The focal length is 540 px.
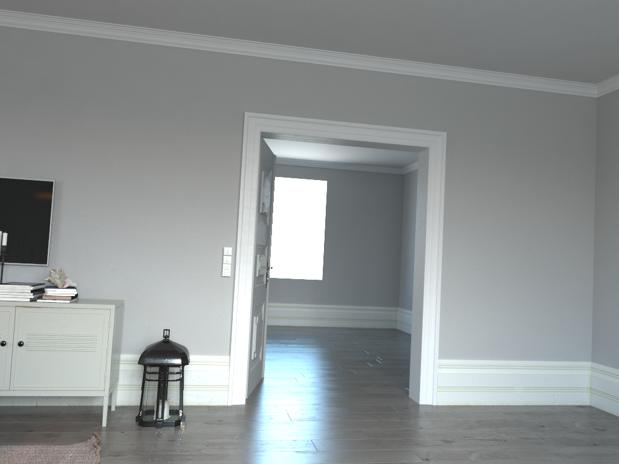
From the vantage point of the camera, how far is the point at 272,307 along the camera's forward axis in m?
8.73

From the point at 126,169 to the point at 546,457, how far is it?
3.37m

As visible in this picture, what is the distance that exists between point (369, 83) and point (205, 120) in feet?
4.42

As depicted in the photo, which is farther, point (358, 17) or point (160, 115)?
point (160, 115)

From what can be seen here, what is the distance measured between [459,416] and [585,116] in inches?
110

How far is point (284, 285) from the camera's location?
8808 mm

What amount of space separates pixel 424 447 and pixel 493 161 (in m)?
2.41

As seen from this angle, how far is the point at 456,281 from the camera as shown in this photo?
4.38 meters

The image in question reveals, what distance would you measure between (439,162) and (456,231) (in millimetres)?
581

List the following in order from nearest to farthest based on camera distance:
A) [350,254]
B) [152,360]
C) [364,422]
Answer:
1. [152,360]
2. [364,422]
3. [350,254]

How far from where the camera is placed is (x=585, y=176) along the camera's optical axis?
4658 mm

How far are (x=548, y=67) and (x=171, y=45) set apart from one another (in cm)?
297

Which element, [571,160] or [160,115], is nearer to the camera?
[160,115]

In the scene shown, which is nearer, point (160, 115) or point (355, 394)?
point (160, 115)

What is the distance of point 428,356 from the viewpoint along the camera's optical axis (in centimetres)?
429

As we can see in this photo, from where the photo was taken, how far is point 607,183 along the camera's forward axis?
14.9 feet

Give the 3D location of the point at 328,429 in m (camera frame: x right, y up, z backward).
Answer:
(0.12, -1.32, -3.52)

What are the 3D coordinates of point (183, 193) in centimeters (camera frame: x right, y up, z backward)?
(-94, 26, -400)

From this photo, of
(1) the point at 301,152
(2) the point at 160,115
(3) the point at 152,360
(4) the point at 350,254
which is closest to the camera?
(3) the point at 152,360

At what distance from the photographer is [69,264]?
3.83 meters

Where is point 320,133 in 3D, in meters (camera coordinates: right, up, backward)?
(0.08, 0.74, -4.21)

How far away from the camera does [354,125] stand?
424 cm

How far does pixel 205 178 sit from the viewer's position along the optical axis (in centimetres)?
404
